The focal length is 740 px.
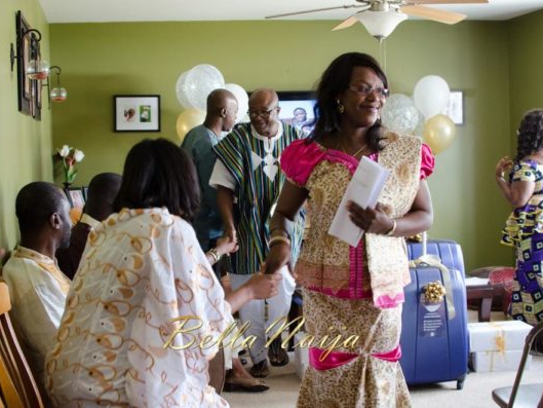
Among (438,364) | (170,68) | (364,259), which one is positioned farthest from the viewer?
(170,68)

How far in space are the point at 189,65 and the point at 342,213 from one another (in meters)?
5.10

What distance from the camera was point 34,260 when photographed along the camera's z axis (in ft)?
7.78

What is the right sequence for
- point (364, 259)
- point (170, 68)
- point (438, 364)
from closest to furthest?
point (364, 259) < point (438, 364) < point (170, 68)

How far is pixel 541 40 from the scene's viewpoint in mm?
6732

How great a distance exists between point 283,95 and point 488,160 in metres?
2.13

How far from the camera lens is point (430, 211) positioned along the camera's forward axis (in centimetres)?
225

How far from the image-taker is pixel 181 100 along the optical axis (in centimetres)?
640

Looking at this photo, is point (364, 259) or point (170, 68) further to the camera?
point (170, 68)

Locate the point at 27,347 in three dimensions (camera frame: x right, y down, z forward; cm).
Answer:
(-75, 44, 227)

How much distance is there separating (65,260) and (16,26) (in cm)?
149

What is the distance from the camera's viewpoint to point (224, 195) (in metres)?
3.81

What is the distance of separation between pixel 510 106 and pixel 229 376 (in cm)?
465

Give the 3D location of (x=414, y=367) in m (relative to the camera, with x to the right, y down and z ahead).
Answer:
(0.69, 0.79, 3.62)

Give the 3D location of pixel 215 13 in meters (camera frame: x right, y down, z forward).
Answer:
(-0.50, -1.69, 6.62)

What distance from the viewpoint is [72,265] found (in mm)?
3196

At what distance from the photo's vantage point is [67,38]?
676 cm

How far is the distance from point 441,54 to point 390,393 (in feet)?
18.3

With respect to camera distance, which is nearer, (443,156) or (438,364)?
(438,364)

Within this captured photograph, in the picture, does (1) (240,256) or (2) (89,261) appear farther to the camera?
(1) (240,256)

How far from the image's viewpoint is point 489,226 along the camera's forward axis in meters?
7.31

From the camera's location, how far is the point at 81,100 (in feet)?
22.4

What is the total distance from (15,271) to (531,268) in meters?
3.38
